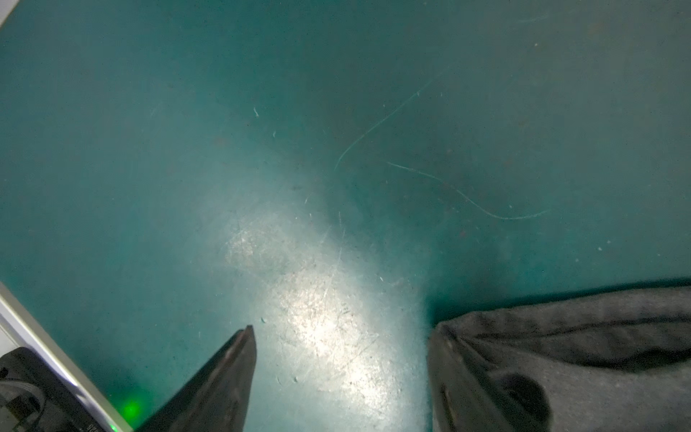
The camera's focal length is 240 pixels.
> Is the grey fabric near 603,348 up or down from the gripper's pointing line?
down
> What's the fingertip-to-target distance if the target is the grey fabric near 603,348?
about 7.1 inches
